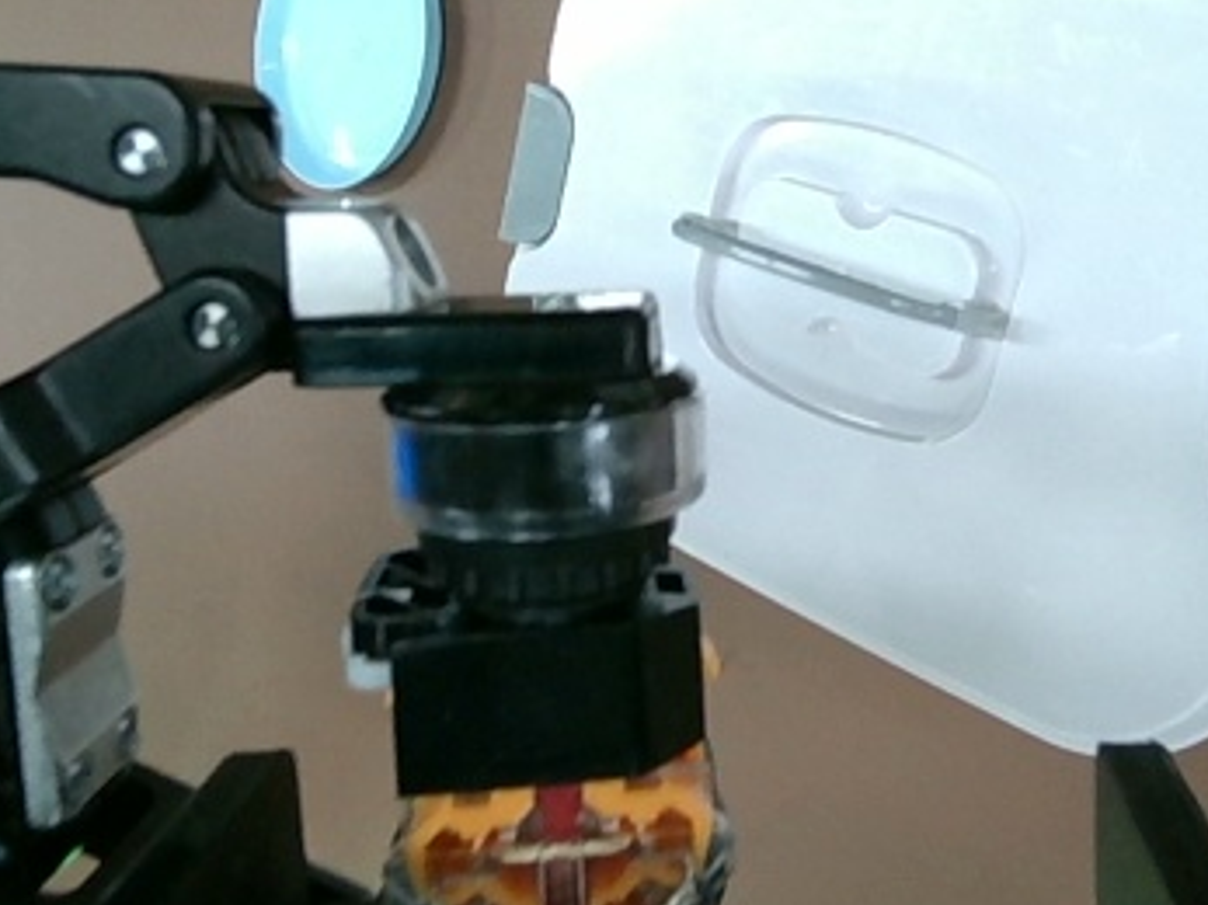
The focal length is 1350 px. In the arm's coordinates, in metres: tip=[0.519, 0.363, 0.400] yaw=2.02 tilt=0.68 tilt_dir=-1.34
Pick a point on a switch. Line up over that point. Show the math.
Switch: pixel (541, 607)
Where the gripper would land: (699, 770)
Gap right in the picture ≈ 0.004 m
Gap up in the picture ≈ 0.026 m
Picture right, in the arm's axes = (cos(yaw), sin(yaw)) = (cos(2.02), sin(2.02)) = (-0.434, 0.901)
Picture up, in the arm's axes = (-sin(yaw), cos(yaw)) = (-0.901, -0.434)
Move = gap right × picture right + gap up × picture up = 0.004 × (-0.434, 0.901) + 0.026 × (-0.901, -0.434) = (-0.025, -0.008) m
New position = tip + move = (0.519, 0.363) + (-0.025, -0.008) = (0.494, 0.355) m
Distance to move = √((-0.025)² + (-0.008)²) = 0.026 m
Lined up before moving (within 0.02 m)? 0.026 ≥ 0.02, so no
